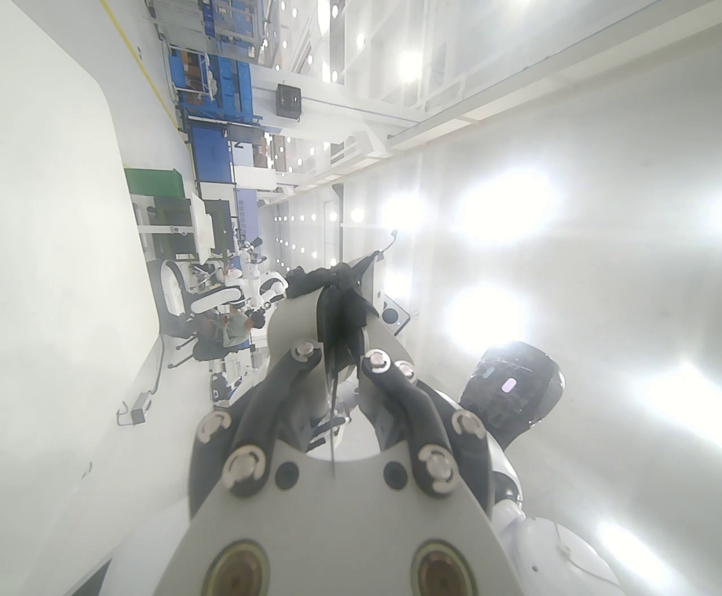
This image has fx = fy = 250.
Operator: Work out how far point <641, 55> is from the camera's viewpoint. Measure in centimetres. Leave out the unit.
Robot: 296.5
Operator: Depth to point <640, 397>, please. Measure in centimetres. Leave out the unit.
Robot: 326.7
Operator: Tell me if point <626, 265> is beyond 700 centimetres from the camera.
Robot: No
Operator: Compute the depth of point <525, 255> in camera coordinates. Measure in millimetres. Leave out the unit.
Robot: 4102
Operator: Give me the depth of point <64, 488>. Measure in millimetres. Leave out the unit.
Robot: 316
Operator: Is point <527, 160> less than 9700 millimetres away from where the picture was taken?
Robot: Yes
